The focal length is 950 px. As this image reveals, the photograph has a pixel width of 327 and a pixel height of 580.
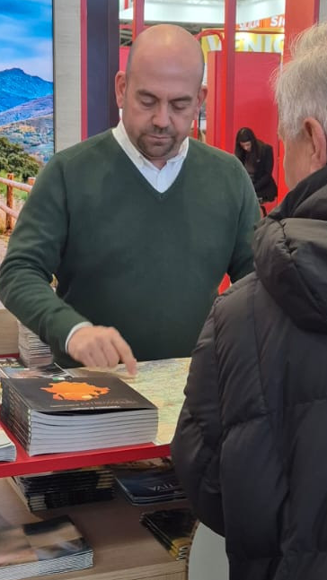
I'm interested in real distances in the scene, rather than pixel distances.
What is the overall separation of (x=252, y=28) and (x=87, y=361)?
963cm

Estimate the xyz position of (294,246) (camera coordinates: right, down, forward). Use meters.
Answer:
(0.14, -0.05, 1.04)

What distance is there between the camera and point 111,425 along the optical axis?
1622 millimetres

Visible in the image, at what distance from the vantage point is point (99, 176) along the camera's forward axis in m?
2.45

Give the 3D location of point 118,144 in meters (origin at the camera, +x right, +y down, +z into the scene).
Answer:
(-0.12, -0.38, 2.49)

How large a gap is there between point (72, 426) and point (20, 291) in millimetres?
695

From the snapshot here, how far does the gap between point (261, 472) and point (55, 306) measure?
112cm

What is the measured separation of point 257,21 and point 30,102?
14995 millimetres

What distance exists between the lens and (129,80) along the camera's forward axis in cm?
244

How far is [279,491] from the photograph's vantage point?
3.59 feet

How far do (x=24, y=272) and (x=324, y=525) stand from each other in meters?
1.36

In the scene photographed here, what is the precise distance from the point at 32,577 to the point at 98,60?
3.05 metres

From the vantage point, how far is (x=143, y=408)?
1637 millimetres

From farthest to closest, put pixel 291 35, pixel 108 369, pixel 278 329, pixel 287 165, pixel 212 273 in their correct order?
pixel 291 35
pixel 212 273
pixel 108 369
pixel 287 165
pixel 278 329

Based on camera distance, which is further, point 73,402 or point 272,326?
point 73,402

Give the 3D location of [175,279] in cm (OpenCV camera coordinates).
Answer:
(3, -3, 247)

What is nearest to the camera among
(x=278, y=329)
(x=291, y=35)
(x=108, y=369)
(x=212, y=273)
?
(x=278, y=329)

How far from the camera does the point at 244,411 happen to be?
111cm

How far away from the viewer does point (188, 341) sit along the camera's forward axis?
253 centimetres

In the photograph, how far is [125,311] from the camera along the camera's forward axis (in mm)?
2457

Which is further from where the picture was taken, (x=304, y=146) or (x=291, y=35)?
(x=291, y=35)

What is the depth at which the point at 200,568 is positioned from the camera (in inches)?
65.0
